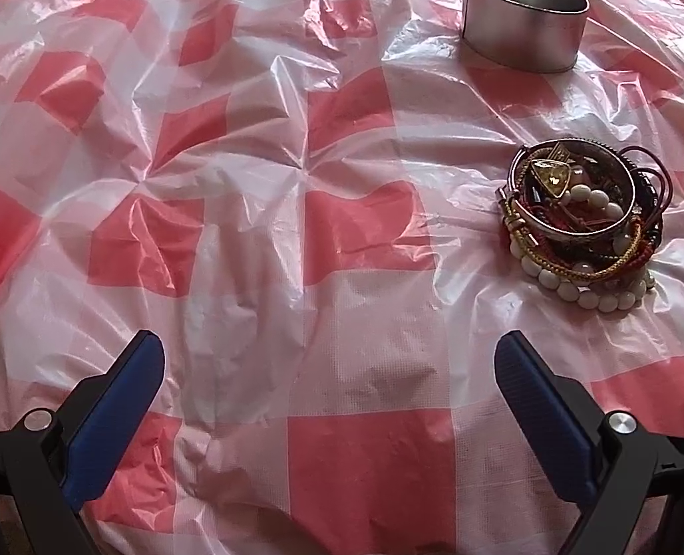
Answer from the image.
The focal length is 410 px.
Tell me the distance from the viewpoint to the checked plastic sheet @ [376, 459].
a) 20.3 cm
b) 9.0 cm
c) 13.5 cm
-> c) 13.5 cm
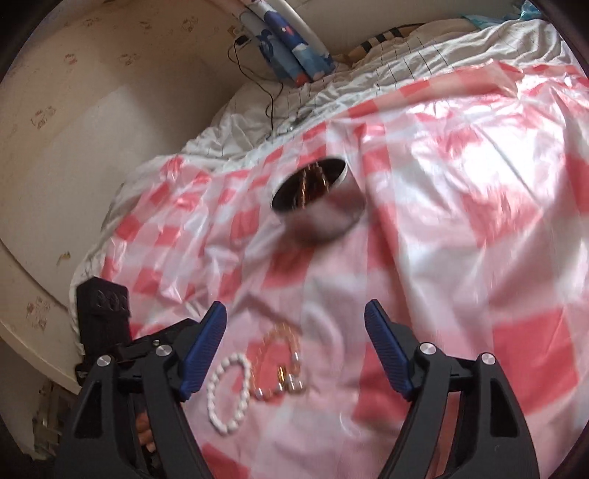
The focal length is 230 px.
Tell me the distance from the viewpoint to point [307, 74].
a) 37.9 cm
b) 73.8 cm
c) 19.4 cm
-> b) 73.8 cm
